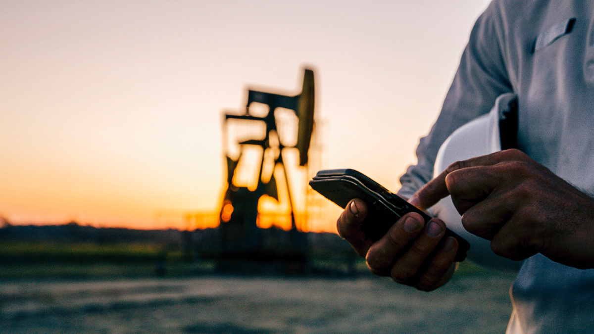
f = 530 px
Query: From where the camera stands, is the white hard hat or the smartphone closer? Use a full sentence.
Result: Of the two, the white hard hat and the smartphone, the one nearest the camera is the smartphone.
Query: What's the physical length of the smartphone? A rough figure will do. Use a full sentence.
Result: The object referred to as the smartphone is roughly 15cm long.
